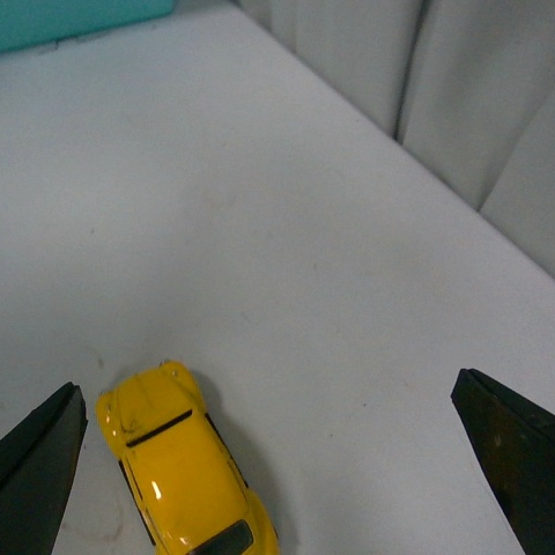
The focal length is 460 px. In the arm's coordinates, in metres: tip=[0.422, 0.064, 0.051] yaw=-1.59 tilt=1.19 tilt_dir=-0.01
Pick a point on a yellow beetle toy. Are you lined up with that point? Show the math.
Yellow beetle toy: at (180, 465)
Going straight down, the gripper lands at: (232, 491)
Error right in the picture: about -0.019 m
Error up in the picture: about 0.009 m
Picture right, in the arm's axes = (cos(yaw), sin(yaw)) = (cos(-1.59), sin(-1.59)) = (-0.019, -1.000)
Picture up, in the arm's axes = (-sin(yaw), cos(yaw)) = (1.000, -0.019)
Move = error right * picture right + error up * picture up = -0.019 * (-0.019, -1.000) + 0.009 * (1.000, -0.019) = (0.009, 0.019) m
New position = tip + move = (0.422, 0.064) + (0.009, 0.019) = (0.431, 0.083) m
Distance to move = sqrt(0.009^2 + 0.019^2) = 0.021 m
Lined up (within 0.02 m)? 0.021 >= 0.02, so no
